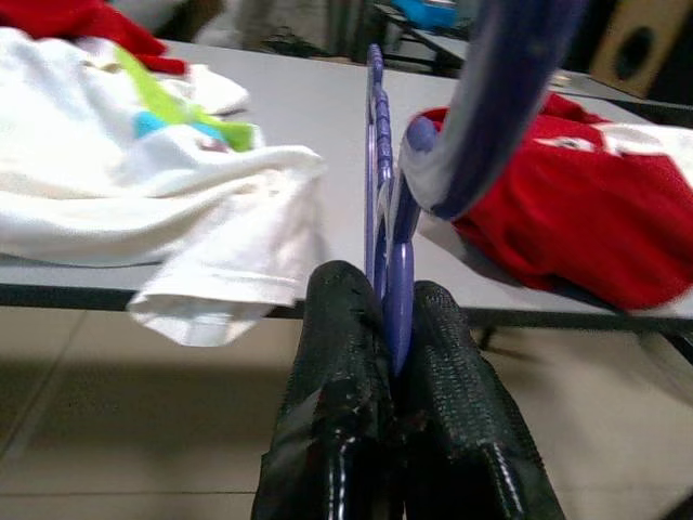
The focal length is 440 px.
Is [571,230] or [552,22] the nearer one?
[552,22]

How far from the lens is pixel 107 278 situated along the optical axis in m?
0.247

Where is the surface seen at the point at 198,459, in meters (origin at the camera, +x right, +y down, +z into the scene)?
(-0.292, 0.407, 0.854)

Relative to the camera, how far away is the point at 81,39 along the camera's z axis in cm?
41.5

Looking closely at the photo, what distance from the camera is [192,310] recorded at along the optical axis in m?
0.231

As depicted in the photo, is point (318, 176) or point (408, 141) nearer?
point (408, 141)

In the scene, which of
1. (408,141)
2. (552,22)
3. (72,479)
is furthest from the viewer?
(72,479)

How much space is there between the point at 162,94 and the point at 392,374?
372 mm

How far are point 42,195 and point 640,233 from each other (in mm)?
374

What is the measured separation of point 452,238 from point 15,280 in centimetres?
28.1

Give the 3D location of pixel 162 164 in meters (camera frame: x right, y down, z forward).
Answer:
(-0.114, -0.055, 0.270)

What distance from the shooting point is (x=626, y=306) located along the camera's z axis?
301mm

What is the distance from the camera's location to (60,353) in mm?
990

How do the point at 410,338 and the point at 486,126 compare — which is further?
the point at 410,338

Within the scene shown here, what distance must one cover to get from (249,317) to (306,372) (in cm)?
18.6

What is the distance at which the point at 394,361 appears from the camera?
0.224 feet

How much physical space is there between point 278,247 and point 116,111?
19.7 cm

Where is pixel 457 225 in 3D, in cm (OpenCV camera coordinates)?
(8.1, -2.0, 31.9)

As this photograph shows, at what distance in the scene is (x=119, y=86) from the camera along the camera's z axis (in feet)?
1.142

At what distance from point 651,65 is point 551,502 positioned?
119.9cm

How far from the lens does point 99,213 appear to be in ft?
0.818

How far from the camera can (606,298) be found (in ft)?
0.986

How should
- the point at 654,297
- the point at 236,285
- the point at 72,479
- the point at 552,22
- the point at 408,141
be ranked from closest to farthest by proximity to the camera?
the point at 552,22
the point at 408,141
the point at 236,285
the point at 654,297
the point at 72,479
